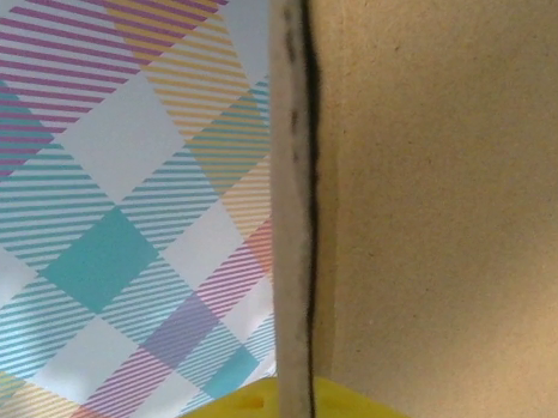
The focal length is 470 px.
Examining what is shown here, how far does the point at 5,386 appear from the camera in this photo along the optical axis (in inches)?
17.01

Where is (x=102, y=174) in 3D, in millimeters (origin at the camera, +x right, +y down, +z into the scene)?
(-151, -30, 405)

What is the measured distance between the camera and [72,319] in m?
0.45

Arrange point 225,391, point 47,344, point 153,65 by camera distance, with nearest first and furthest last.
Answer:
point 153,65
point 47,344
point 225,391

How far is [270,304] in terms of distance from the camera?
0.70 metres

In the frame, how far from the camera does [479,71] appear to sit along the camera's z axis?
0.11 metres

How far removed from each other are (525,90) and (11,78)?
0.33 m

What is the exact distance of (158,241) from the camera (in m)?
0.49

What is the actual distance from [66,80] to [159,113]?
8.6 centimetres

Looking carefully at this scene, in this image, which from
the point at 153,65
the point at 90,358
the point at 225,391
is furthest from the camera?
the point at 225,391

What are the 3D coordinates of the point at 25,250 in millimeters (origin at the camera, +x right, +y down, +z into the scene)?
(-210, 35, 388)

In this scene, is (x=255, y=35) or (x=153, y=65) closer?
(x=153, y=65)

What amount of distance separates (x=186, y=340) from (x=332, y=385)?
544 millimetres

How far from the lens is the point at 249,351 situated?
2.373ft

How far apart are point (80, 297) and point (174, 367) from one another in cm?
20.4

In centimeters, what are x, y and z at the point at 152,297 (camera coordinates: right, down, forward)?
(-13.9, 9.8, 51.7)

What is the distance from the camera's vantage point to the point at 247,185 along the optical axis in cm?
54.2

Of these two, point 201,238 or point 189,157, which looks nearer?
point 189,157

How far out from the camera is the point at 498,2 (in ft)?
0.35

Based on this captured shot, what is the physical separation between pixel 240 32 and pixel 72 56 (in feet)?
0.51

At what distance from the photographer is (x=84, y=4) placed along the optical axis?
1.097 ft

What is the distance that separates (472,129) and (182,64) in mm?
340
